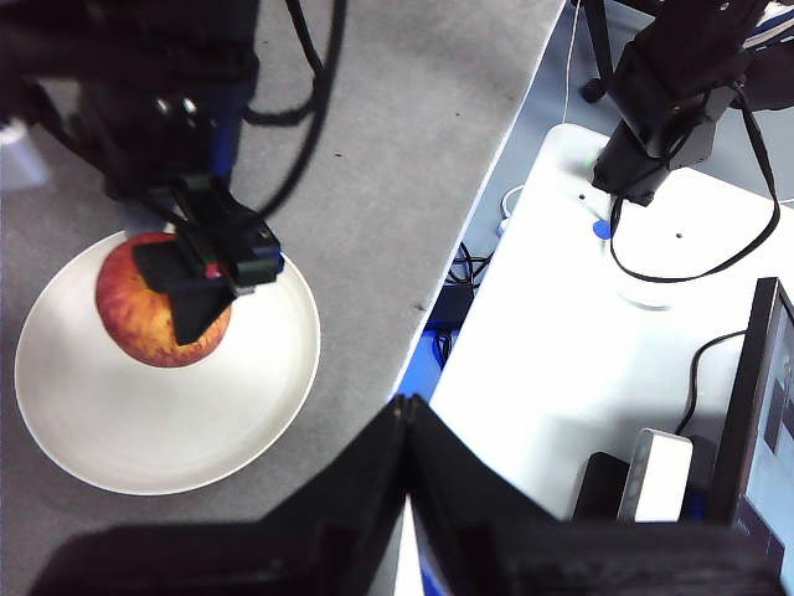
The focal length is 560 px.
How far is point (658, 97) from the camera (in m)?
0.387
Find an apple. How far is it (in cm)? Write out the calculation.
Location: (133, 311)
Edge pixels: (112, 250), (200, 358)
Size in pixels = sqrt((200 - 112)**2 + (358 - 250)**2) = 139 px
Real size ~ 8.1 cm
Depth = focal length * real size / size in pixels = 560 * 8.1 / 139 = 32.6 cm
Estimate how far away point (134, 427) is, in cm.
38.2
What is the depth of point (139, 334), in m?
0.315
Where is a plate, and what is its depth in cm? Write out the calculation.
Location: (130, 427)
Edge pixels: (17, 347), (308, 390)
Size in pixels = sqrt((308 - 17)**2 + (390 - 347)**2) = 294 px
Real size ~ 19.3 cm
Depth = focal length * real size / size in pixels = 560 * 19.3 / 294 = 36.8 cm
